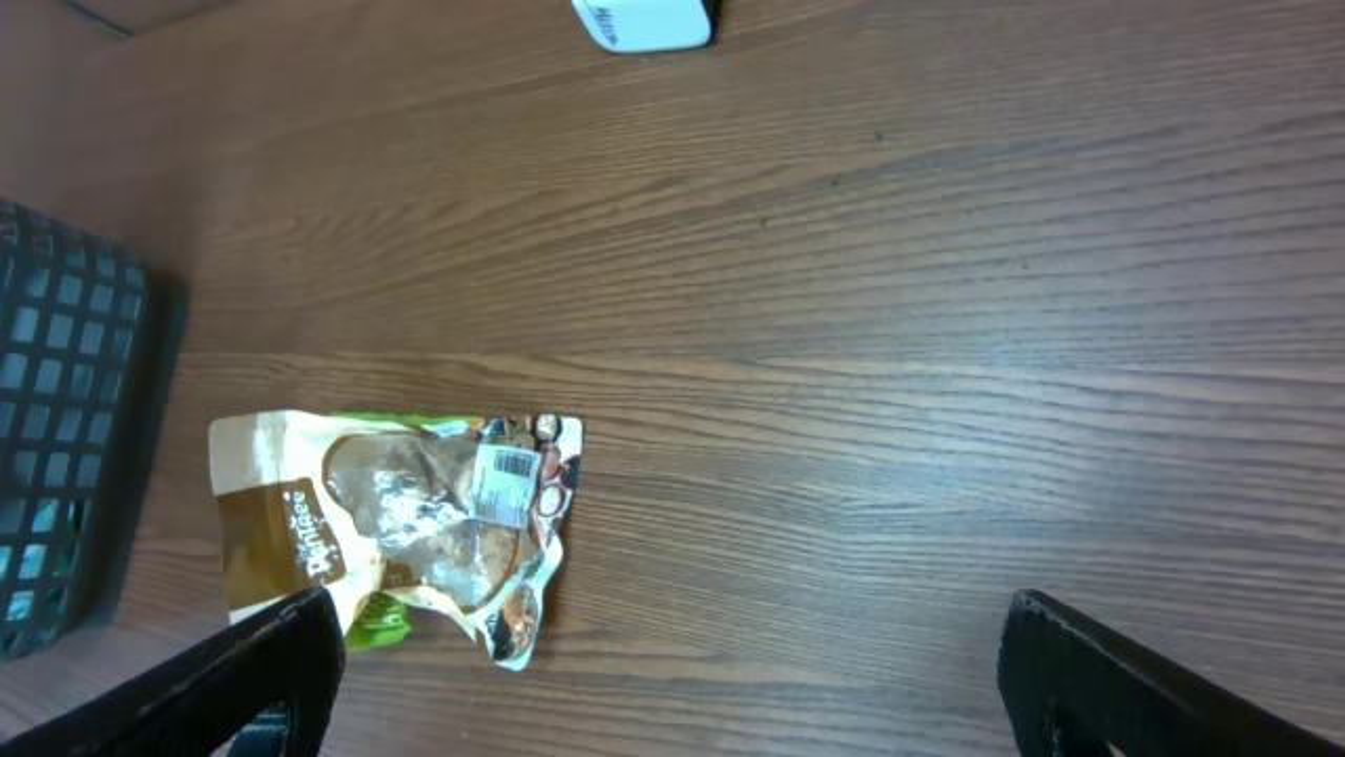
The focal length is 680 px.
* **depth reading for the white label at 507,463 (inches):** 17
